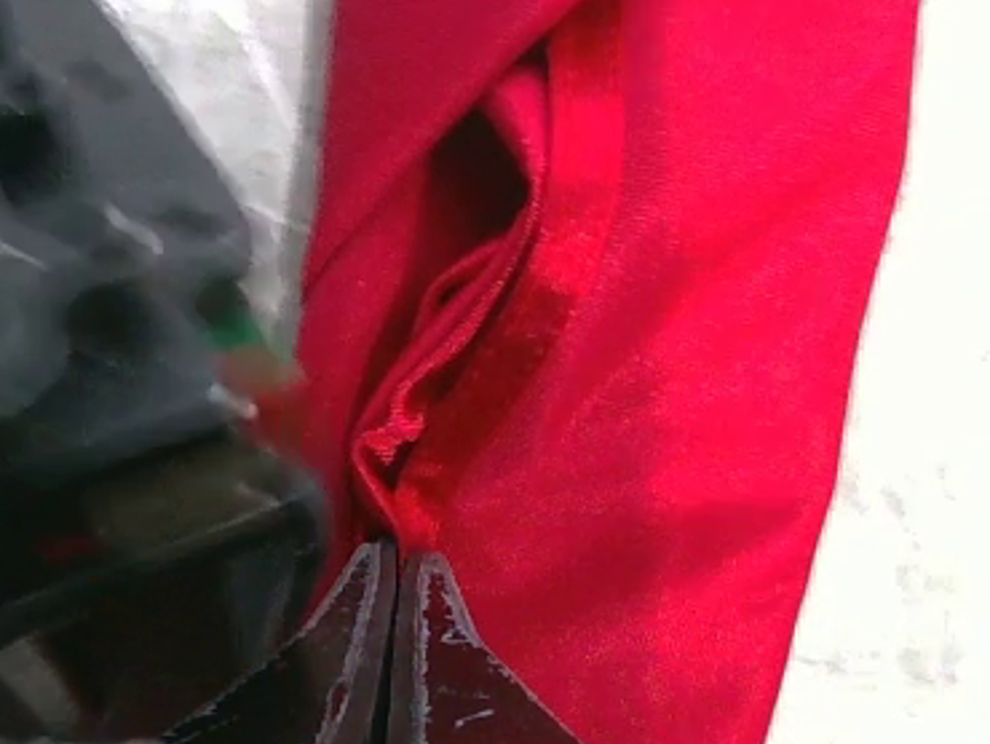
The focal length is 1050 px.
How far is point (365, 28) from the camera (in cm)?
14.4
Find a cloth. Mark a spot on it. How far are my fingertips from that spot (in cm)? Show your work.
Where the fingertips would meet: at (406, 578), depth ≈ 14.9 cm
Cloth: at (627, 25), depth ≈ 14.3 cm
Forward = object depth - fingertip depth = 14.3 - 14.9 = -0.6 cm
Right of the fingertips ≈ 3.0 cm
Down from the fingertips ≈ -7.6 cm
Straight-line distance = √(forward² + right² + down²) = √((-0.6)² + 3.0² + (-7.6)²) = 8.2 cm
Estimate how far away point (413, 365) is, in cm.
14.5
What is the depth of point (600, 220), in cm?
14.4
